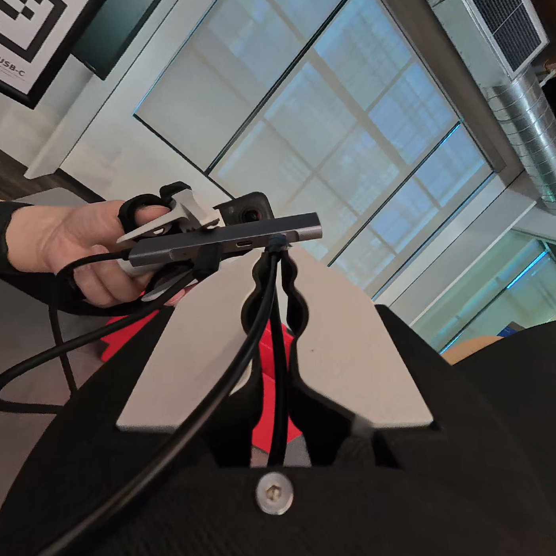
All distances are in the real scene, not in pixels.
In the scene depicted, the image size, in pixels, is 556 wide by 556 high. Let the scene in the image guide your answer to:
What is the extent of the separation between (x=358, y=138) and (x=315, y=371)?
3298 mm

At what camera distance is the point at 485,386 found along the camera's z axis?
16.18 inches

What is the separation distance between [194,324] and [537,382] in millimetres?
468

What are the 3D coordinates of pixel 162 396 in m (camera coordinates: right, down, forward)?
(-0.025, 0.026, 0.070)

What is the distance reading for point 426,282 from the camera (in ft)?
11.423

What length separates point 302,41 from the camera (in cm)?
258.9

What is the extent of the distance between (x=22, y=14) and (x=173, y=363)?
3.085ft

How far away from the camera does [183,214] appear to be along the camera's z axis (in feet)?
0.648

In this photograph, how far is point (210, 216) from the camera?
0.179 metres

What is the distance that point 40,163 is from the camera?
7.145 feet

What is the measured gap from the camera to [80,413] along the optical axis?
0.067m

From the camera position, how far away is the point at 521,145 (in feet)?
8.488

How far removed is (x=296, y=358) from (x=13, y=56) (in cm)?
97.0

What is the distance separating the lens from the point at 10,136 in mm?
2192

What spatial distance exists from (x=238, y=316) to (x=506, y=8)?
2.860 m

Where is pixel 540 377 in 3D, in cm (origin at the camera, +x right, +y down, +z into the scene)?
(32.3, 12.2, 39.5)

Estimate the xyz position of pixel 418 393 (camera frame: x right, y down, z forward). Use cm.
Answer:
(3.1, 2.5, 7.1)
